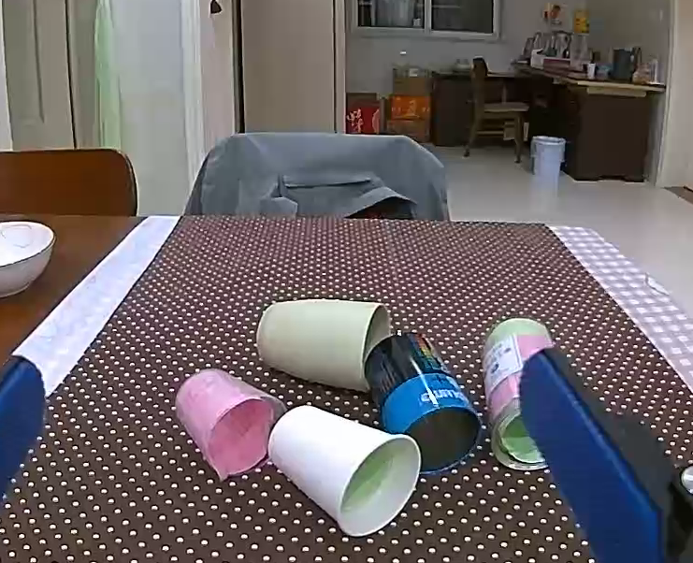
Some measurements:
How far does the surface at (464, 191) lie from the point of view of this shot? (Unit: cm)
357
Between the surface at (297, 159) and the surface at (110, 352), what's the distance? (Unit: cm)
69
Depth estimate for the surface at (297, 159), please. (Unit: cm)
114
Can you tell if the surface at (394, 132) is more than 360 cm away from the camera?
Yep.
